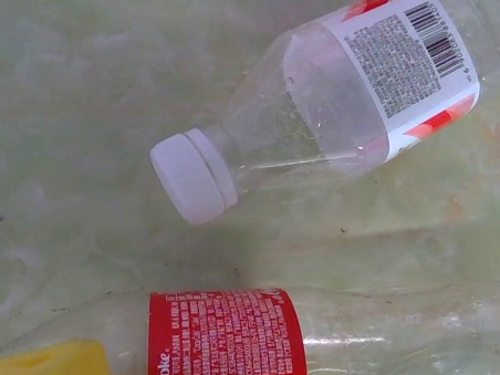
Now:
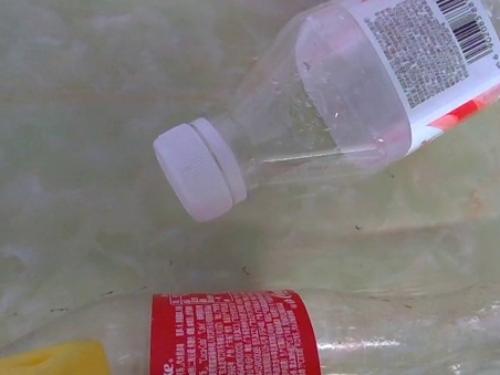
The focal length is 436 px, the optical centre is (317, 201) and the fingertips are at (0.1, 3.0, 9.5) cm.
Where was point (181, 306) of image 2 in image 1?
[177, 302]
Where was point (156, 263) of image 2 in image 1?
[153, 265]
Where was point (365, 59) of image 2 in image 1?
[345, 73]
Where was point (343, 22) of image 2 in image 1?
[324, 40]
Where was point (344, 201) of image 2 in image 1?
[330, 206]
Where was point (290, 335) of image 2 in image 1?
[277, 328]
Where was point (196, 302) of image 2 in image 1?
[190, 298]
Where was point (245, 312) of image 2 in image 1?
[235, 307]
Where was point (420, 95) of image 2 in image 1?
[396, 106]
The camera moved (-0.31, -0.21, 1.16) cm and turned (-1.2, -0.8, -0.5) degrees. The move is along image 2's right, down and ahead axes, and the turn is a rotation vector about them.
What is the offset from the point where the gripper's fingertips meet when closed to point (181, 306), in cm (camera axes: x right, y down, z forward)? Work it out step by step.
In image 1: (177, 302)
Lens distortion: small
Without the rotation = (177, 302) rotated by (1.2, 0.8, 0.5) degrees = (183, 291)
Disparity in y = 291 − 306 = -15 px
Pixels from centre = 291 − 201 = 90 px
Depth = (focal length × move down − pixels from centre × move ahead) / disparity = (436 × (-0.21) − 90 × 1.16) / (-15) = (-91.56 − 104.4) / (-15) = -195.96 / (-15) = 13.1 cm
Right of the camera = (x − centre x) × depth / focal length = (181 − 317) × 13.1 / 436 = -4.1 cm
Down from the camera = (y − centre y) × depth / focal length = (306 − 201) × 13.1 / 436 = 3.2 cm
From the fingertips = (right, down, depth) − fingertips = (-4.1, 3.2, 13.1) − (0.1, 3.0, 9.5) = (-4.2, 0.2, 3.6) cm
Is that point where the fingertips would close? no
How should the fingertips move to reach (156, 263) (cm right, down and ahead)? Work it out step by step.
In image 1: (153, 265)
Lens distortion: small
Without the rotation = (153, 265) rotated by (1.2, 0.8, 0.5) degrees = (160, 254)
Disparity in y = 254 − 263 = -9 px, too small to triangulate
Depth by eye ≈ 16.5 cm
Right of the camera = (x − centre x) × depth / focal length = (156 − 317) × 16.5 / 436 = -6.1 cm
Down from the camera = (y − centre y) × depth / focal length = (263 − 201) × 16.5 / 436 = 2.3 cm
From the fingertips = (right, down, depth) − fingertips = (-6.1, 2.3, 16.5) − (0.1, 3.0, 9.5) = (-6.2, -0.7, 7.0) cm
Is that point where the fingertips would close? no
